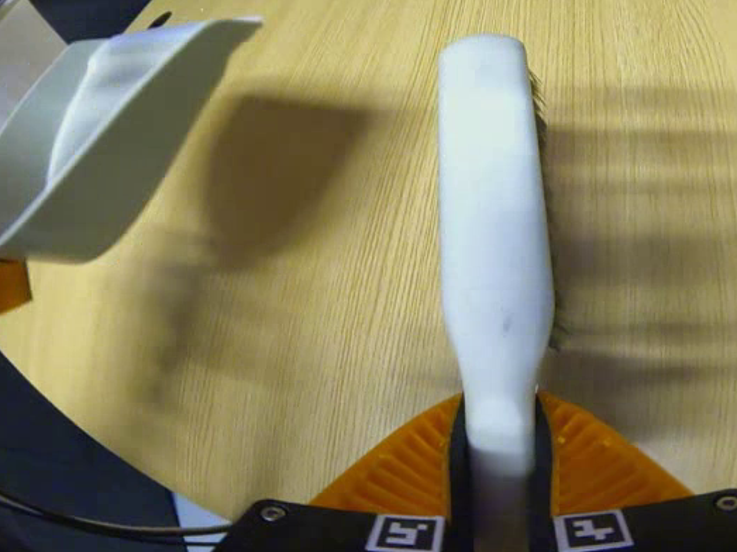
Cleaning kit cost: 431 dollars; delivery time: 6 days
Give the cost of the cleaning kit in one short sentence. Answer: The cleaning kit costs 431 dollars.
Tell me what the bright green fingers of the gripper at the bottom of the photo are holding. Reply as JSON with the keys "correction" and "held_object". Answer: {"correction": "The gripper fingers are orange, not bright green.", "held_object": "a white brush"}
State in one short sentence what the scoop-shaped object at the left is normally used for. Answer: It is normally used for collecting swept-up dust and debris.
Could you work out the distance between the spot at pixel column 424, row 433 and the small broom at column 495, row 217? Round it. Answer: approx. 7 cm
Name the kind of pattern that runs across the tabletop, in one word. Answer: Woodgrain
